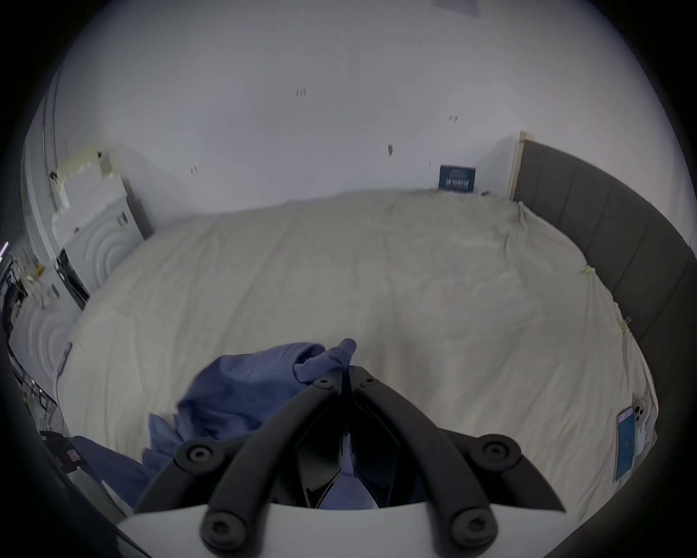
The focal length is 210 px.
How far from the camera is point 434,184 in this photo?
0.82 metres

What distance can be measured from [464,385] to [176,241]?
1086mm

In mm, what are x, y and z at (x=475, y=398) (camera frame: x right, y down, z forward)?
(171, 161, 215)

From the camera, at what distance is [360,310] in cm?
35.2

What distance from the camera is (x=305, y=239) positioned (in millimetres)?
554

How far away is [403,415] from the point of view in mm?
62

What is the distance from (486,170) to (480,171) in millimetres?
38

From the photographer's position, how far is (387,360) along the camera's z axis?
0.28 metres

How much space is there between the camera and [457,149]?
2.280 feet

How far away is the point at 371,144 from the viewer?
2.395 ft

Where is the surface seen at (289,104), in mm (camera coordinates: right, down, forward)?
(-239, -710, 618)

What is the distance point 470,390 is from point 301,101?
1.01 metres

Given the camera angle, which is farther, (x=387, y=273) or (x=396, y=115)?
(x=396, y=115)

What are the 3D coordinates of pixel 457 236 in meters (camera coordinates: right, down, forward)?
(0.286, -0.114, 0.491)

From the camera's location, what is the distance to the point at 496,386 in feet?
0.71

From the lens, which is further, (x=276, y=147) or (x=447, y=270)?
(x=276, y=147)

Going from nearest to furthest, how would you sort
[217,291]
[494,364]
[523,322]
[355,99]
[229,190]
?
1. [494,364]
2. [523,322]
3. [217,291]
4. [355,99]
5. [229,190]

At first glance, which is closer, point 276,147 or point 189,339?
point 189,339

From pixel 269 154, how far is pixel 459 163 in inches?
33.05

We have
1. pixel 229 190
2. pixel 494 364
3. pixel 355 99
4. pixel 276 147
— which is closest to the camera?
pixel 494 364

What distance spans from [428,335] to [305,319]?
0.678ft

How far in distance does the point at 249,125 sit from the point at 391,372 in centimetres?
102.2

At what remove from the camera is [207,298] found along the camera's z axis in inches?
16.06
